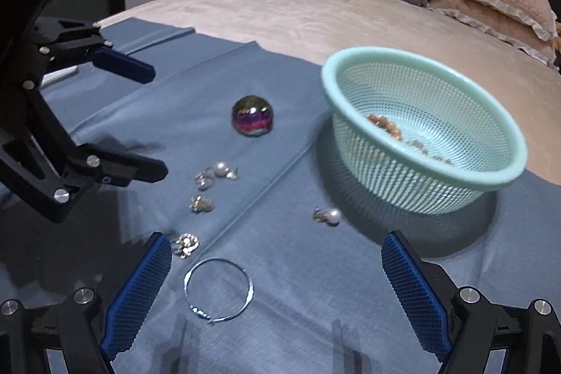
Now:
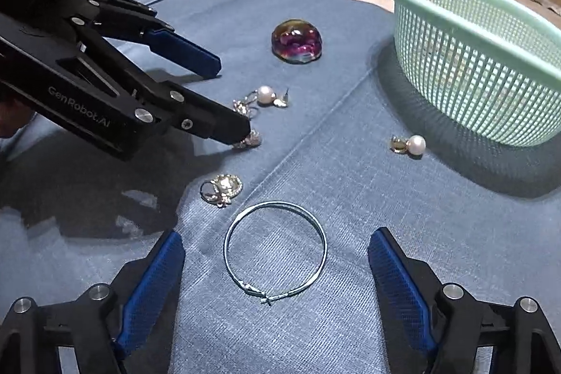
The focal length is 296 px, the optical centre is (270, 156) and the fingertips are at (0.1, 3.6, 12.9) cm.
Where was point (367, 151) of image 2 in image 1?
[293, 219]
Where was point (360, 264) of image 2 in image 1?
[275, 303]
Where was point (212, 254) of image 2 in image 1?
[176, 290]
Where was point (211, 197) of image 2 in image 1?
[176, 251]
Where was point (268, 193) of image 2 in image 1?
[216, 250]
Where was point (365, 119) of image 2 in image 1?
[297, 191]
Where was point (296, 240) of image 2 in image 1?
[232, 284]
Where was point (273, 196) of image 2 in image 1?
[219, 252]
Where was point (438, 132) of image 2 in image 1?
[358, 202]
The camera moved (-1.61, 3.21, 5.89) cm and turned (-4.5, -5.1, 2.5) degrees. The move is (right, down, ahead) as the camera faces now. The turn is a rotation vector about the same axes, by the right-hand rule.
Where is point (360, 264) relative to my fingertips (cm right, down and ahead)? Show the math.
Match in image 1: (275, 303)
Lens distortion: too large to triangulate
Depth by eye: about 11.4 cm
Right of the camera: about 3.8 cm
Down from the camera: about 4.5 cm
Offset = (right, down, depth) - fingertips = (3.8, 4.5, 11.4) - (0.1, 3.6, 12.9) = (3.7, 0.9, -1.5) cm
Is that point where the fingertips would close? maybe
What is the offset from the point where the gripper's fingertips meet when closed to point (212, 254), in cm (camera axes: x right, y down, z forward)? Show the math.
Match in image 1: (176, 290)
Lens distortion: too large to triangulate
Depth by eye: about 11.9 cm
Right of the camera: about -2.5 cm
Down from the camera: about 4.1 cm
Offset = (right, down, depth) - fingertips = (-2.5, 4.1, 11.9) - (0.1, 3.6, 12.9) = (-2.6, 0.5, -1.0) cm
Is that point where the fingertips would close? maybe
